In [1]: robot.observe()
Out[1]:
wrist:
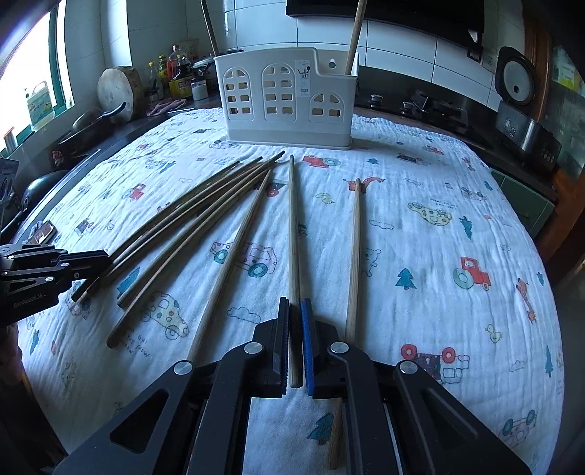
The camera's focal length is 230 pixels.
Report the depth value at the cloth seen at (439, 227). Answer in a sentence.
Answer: The cloth seen at (439, 227) appears at a camera distance of 18.0 centimetres.
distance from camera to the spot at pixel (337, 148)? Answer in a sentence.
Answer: The range from the camera to the spot at pixel (337, 148) is 28.1 centimetres.
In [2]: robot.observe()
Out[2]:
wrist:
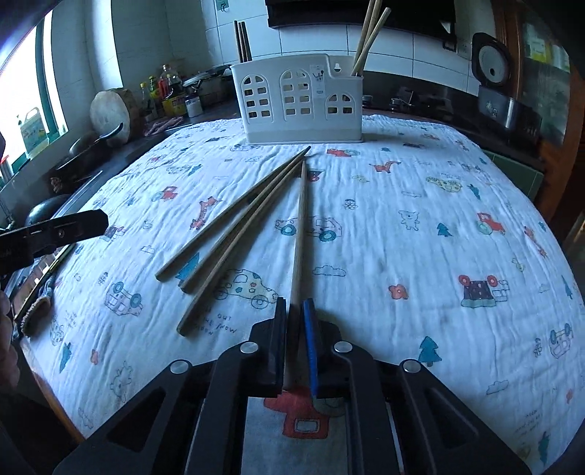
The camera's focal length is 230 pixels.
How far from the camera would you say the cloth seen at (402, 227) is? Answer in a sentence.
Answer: In this image, the depth of the cloth seen at (402, 227) is roughly 16.9 centimetres.
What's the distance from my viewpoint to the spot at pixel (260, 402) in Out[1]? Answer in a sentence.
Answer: Looking through the camera, the spot at pixel (260, 402) in Out[1] is about 9.6 centimetres away.
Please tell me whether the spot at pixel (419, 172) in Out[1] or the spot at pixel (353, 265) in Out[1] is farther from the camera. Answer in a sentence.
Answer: In terms of distance to the camera, between the spot at pixel (419, 172) in Out[1] and the spot at pixel (353, 265) in Out[1] the larger belongs to the spot at pixel (419, 172) in Out[1].
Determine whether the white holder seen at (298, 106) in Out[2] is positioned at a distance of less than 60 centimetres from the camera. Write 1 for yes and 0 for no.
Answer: 1
